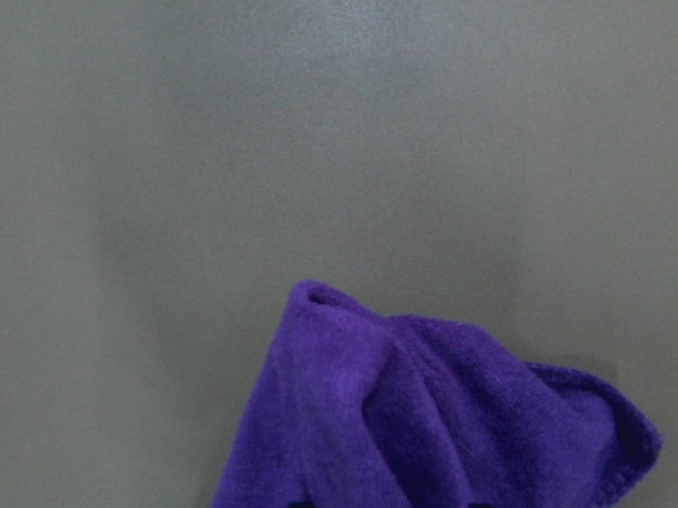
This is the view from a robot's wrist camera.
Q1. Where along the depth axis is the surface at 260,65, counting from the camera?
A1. 19 cm

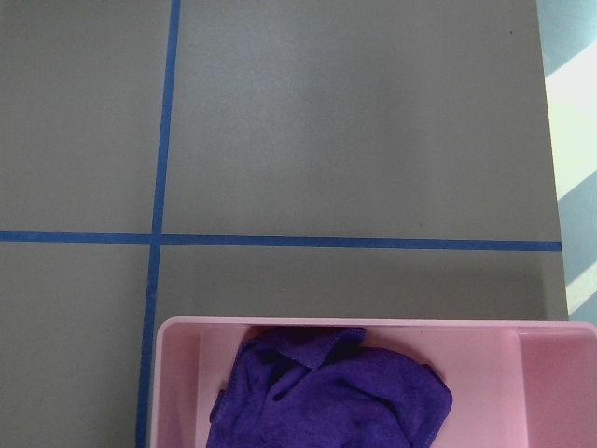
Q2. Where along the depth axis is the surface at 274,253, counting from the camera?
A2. 42 cm

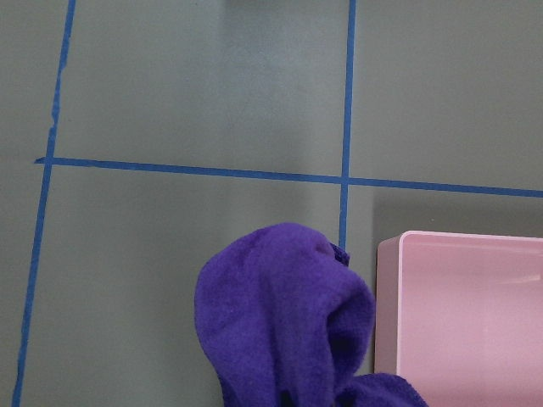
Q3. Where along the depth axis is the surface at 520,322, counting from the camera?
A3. 54 cm

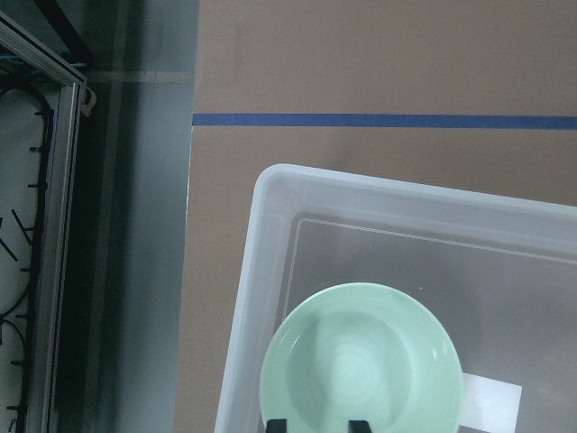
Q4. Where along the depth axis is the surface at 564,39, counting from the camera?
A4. 31 cm

